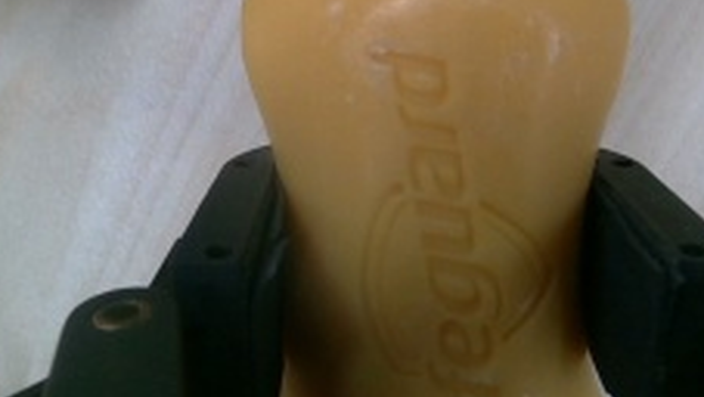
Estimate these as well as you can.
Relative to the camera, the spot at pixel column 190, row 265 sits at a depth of 7.1 centimetres.
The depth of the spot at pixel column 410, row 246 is 7.9 centimetres.
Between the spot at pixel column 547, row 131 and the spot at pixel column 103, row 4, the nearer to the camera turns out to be the spot at pixel column 547, row 131.
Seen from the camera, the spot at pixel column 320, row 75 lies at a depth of 7.7 centimetres.
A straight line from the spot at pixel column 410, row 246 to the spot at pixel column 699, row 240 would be 3.2 centimetres long.
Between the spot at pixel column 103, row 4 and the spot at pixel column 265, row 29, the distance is 7.8 centimetres.
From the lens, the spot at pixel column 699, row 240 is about 7.3 centimetres away.
